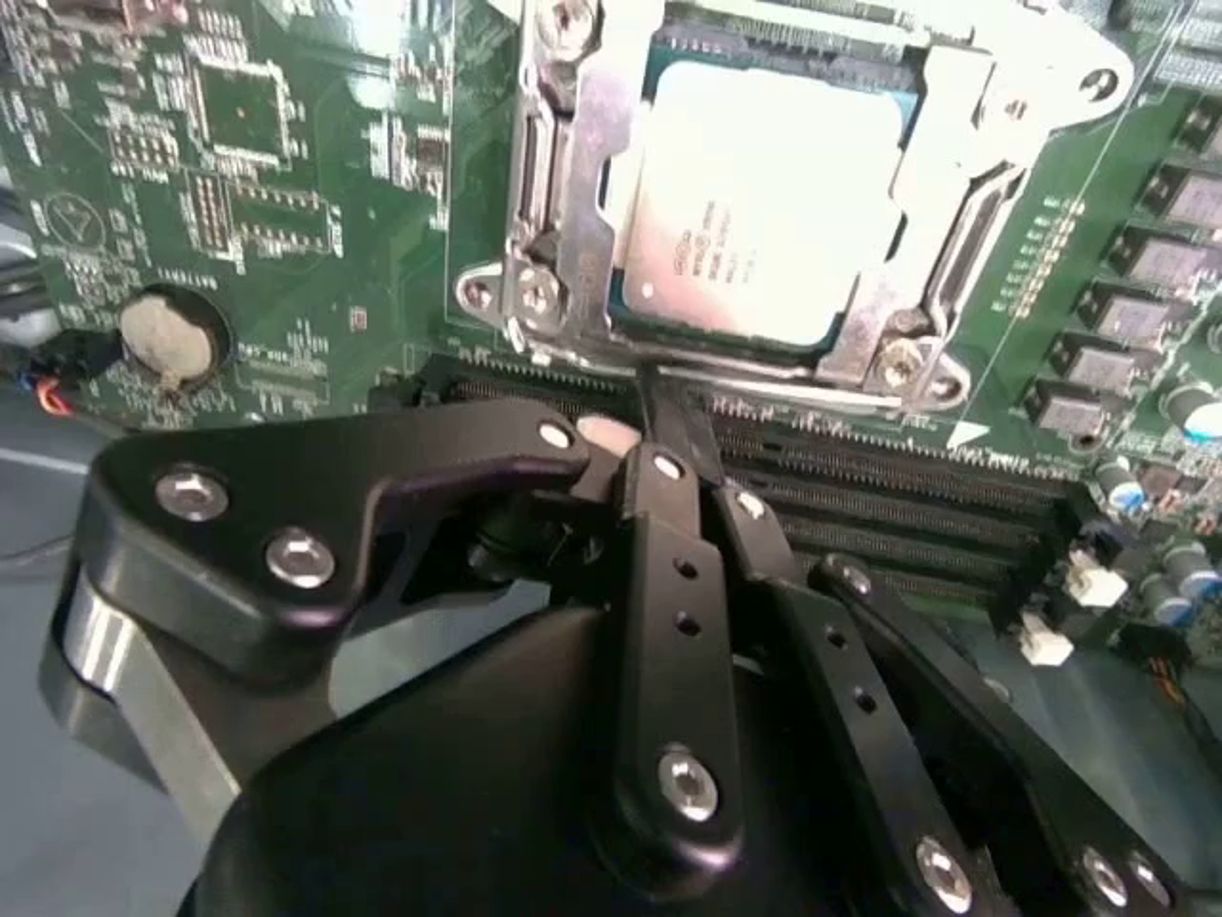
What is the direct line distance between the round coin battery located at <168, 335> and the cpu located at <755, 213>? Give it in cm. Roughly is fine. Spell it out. twelve centimetres
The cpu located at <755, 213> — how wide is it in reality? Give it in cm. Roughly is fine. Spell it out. four centimetres
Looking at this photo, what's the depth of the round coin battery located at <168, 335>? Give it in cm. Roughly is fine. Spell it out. sixteen centimetres
